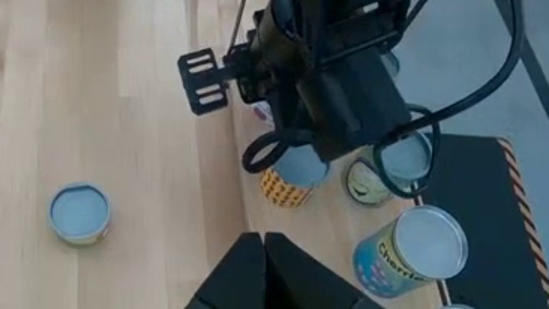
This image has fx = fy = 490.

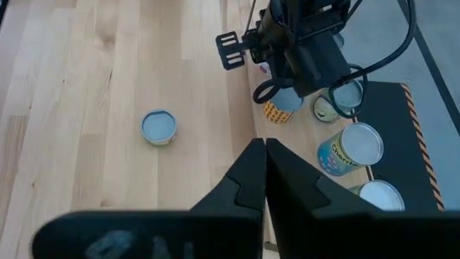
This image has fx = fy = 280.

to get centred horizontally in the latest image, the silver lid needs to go left.
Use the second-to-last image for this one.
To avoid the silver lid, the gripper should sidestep left.
